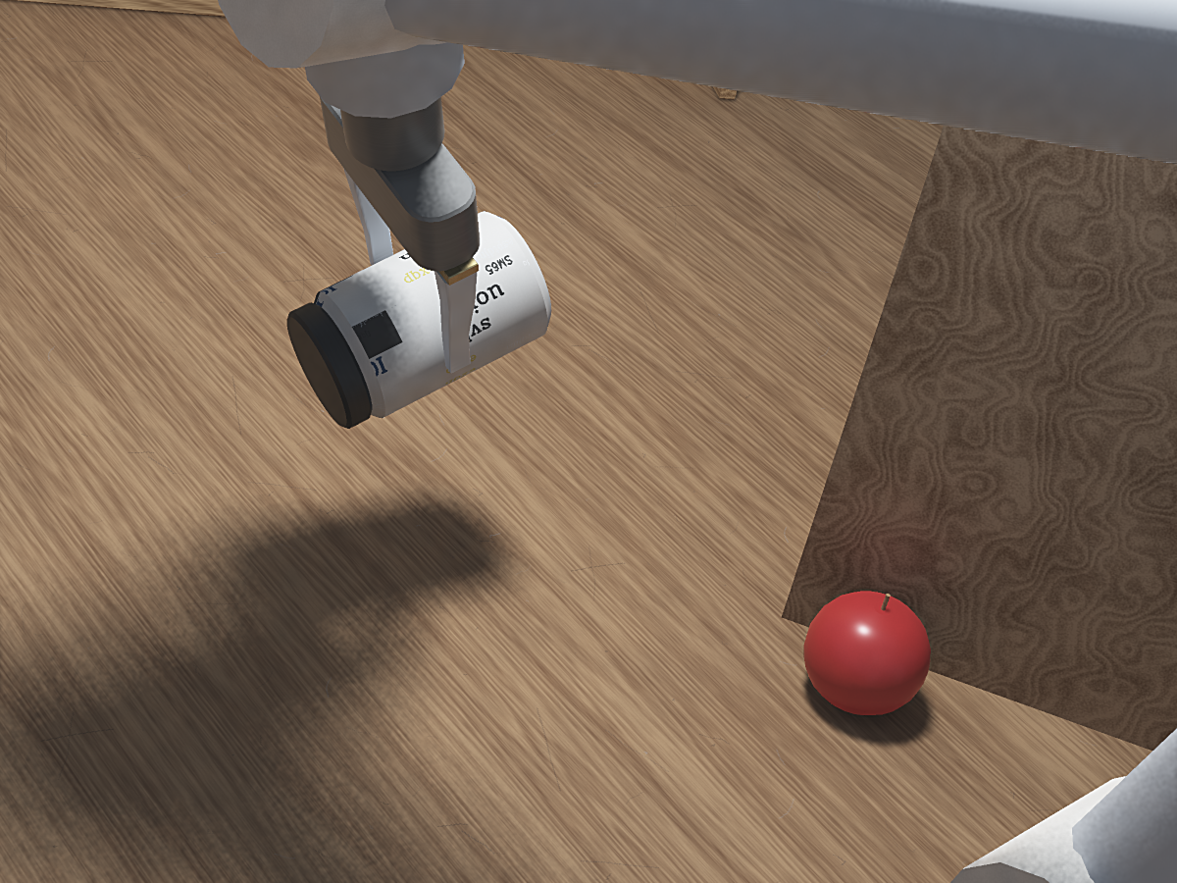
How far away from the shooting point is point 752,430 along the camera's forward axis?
4.554ft

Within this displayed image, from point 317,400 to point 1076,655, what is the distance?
0.487 metres

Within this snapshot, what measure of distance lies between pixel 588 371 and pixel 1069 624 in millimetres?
386

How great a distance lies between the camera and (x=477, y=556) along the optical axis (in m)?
1.220

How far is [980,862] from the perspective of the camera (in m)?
0.828

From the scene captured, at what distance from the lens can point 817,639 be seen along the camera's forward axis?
115.1cm

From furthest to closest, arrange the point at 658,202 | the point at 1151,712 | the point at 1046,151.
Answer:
the point at 658,202
the point at 1151,712
the point at 1046,151

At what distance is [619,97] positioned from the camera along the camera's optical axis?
5.778 ft

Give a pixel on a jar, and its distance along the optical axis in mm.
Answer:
(398, 327), 1064 mm

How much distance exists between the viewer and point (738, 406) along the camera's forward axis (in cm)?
140.8

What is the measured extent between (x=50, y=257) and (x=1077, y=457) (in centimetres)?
68.5

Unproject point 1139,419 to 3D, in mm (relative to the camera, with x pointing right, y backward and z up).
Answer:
(288, -1097, 12)

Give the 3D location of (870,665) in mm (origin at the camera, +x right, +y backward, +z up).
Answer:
(152, -1133, -121)

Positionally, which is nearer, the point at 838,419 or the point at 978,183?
the point at 978,183

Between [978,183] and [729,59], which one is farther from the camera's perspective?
[978,183]

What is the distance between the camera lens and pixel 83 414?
125.6 centimetres

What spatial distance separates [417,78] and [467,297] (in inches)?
5.45

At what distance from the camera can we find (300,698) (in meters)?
1.094
